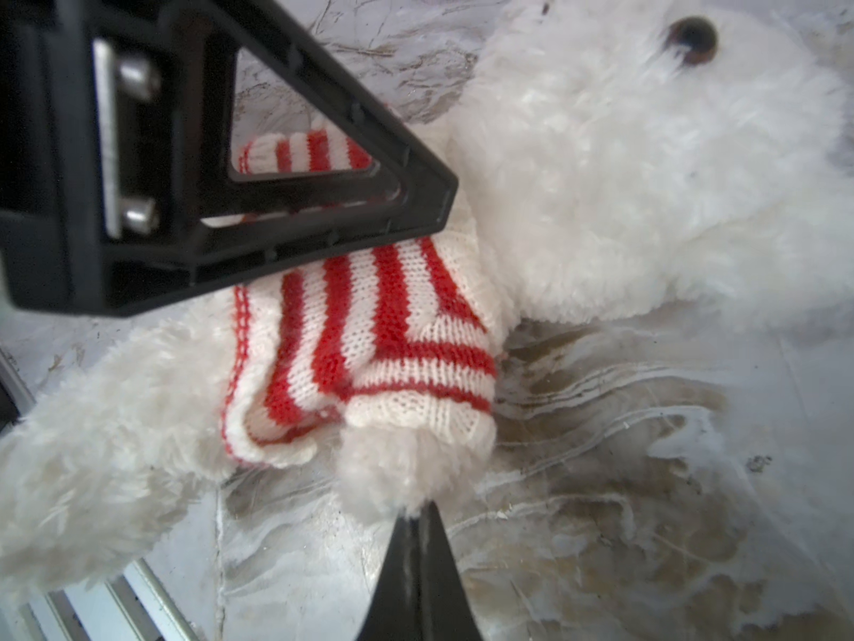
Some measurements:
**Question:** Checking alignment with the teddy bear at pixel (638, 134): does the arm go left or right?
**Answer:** right

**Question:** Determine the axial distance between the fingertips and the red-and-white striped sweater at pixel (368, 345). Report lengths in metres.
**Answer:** approximately 0.024 m

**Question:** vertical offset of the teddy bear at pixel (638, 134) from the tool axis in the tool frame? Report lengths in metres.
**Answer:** up by 0.084 m

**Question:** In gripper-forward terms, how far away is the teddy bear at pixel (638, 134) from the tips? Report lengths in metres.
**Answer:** approximately 0.055 m

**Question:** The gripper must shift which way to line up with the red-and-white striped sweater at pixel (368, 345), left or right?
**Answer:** left

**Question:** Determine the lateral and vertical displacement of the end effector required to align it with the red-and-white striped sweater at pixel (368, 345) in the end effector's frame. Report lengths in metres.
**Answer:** left by 0.012 m, then up by 0.036 m

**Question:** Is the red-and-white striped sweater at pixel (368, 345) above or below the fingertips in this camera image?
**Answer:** above

